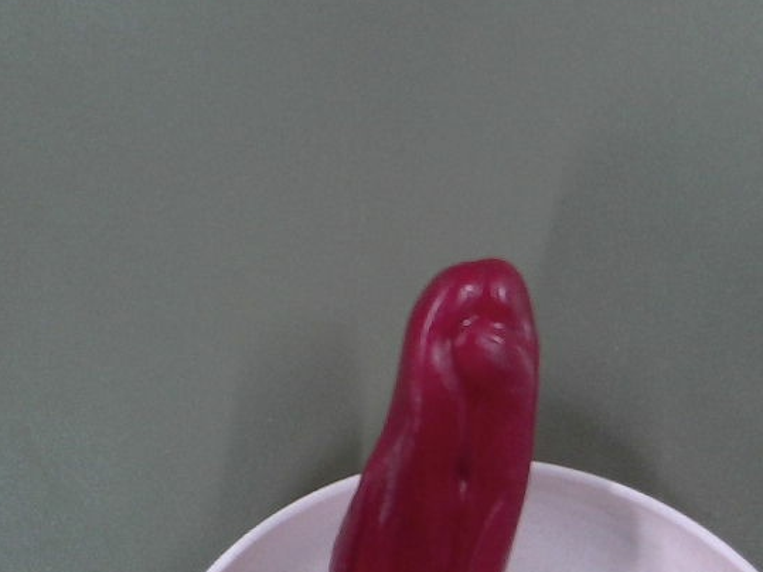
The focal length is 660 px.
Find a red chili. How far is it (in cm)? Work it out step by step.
Position in the image: (432, 517)
Endpoints: (383, 428), (528, 469)
Apparent size = sqrt((528 - 383)**2 + (469 - 428)**2) = 151 px
Physical size ~ 3.6 cm
Distance = focal length * physical size / apparent size = 660 * 3.6 / 151 = 15.7 cm
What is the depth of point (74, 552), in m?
0.213
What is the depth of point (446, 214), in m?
0.195
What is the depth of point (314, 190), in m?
0.198
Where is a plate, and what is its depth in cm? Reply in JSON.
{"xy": [599, 548], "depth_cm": 18.6}
